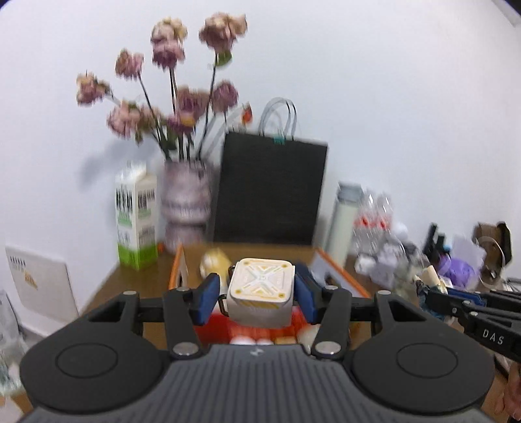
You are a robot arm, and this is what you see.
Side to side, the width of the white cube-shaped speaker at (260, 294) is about 3.8 cm.
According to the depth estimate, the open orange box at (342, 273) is 47.0 cm from the camera.
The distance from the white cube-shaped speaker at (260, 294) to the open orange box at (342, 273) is 38.4 cm.
